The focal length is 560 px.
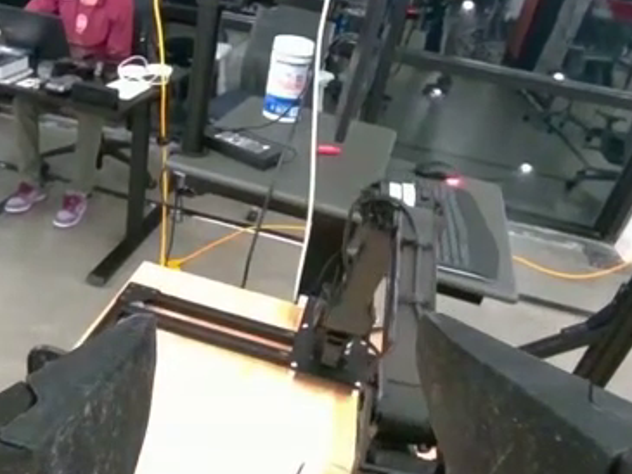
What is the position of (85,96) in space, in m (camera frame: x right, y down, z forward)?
(-0.841, -0.516, 1.956)

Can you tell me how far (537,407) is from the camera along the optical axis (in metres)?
0.078

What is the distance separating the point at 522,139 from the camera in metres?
3.830

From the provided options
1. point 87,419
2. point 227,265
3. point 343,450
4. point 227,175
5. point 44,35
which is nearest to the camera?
point 87,419

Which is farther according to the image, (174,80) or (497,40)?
(497,40)

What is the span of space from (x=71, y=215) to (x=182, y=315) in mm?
1989

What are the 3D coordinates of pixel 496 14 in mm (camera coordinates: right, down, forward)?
(1054, -1326, 3509)

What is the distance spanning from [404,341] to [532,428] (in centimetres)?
44.3

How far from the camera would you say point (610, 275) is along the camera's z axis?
11.242ft

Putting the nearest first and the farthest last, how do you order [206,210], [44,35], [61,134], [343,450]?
[343,450], [44,35], [206,210], [61,134]

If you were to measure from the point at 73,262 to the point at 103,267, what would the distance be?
157 millimetres

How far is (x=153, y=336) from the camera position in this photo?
0.326 ft

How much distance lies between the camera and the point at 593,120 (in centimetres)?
370.5

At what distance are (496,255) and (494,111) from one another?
2.730 metres

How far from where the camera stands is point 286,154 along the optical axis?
131.2cm

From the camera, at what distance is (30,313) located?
6.779 feet

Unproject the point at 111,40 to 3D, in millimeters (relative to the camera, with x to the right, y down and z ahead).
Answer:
(-946, -911, 2494)

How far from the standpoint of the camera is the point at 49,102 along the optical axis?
1.969 metres

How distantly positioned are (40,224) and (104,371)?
2857 mm

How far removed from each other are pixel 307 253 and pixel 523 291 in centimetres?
215.1

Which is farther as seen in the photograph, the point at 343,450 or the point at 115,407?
the point at 343,450

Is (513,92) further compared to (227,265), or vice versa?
(513,92)

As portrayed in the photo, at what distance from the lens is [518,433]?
0.273 feet
